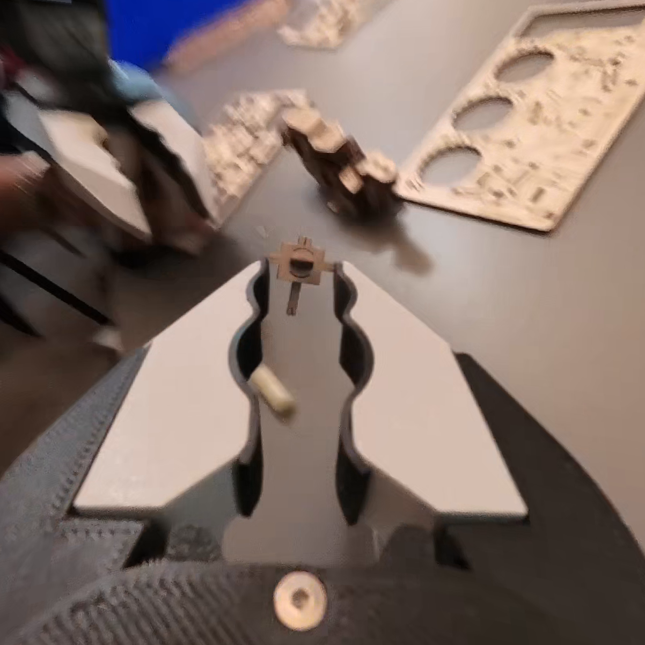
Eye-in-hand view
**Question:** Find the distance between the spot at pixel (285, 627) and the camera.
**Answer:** 5.0cm.

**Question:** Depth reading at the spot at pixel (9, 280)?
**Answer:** 197.5cm.

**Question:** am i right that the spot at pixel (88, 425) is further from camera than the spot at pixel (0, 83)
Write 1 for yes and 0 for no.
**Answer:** 0

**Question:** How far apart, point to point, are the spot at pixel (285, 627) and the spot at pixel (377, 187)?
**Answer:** 20.1cm.

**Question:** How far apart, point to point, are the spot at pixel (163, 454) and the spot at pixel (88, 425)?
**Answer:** 1.6cm.

